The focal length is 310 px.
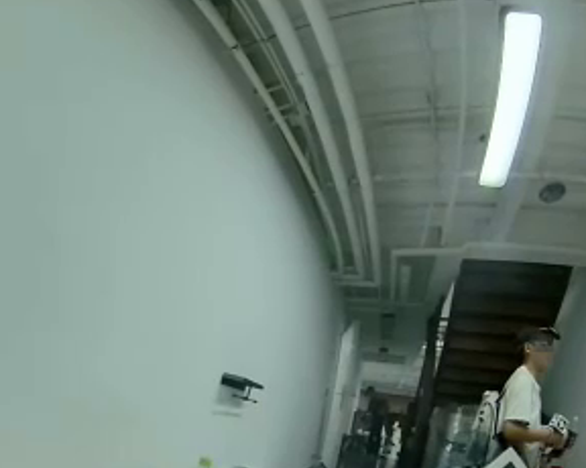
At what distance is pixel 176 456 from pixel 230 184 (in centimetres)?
115.8

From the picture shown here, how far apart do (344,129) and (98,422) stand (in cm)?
209.1

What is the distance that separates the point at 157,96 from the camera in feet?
3.232

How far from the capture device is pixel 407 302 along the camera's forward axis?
4.313 metres

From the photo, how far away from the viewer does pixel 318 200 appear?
2463 mm

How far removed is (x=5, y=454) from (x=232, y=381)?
0.962m

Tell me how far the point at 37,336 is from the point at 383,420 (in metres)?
5.290

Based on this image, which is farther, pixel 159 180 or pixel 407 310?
pixel 407 310

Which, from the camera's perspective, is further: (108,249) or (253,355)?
(253,355)

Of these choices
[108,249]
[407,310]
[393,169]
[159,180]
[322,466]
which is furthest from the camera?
[407,310]

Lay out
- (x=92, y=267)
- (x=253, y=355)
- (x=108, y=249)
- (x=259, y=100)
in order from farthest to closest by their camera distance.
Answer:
(x=259, y=100)
(x=253, y=355)
(x=108, y=249)
(x=92, y=267)

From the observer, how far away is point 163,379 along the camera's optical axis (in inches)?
32.59

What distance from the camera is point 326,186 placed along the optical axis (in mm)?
2529

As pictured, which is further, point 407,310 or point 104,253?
point 407,310

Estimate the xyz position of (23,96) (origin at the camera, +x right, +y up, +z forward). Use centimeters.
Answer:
(-53.0, 35.7, 51.3)

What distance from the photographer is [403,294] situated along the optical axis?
407.0cm

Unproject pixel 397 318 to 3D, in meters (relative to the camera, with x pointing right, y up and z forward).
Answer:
(1.601, -1.158, 4.782)

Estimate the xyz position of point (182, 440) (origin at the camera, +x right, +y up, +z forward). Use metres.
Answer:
(-0.342, -0.726, 0.883)

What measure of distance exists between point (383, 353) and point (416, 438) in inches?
60.48

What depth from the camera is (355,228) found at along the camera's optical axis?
2.799 metres

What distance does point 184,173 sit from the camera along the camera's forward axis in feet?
3.511

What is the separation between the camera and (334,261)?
137.17 inches

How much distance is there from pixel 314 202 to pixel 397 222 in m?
0.901
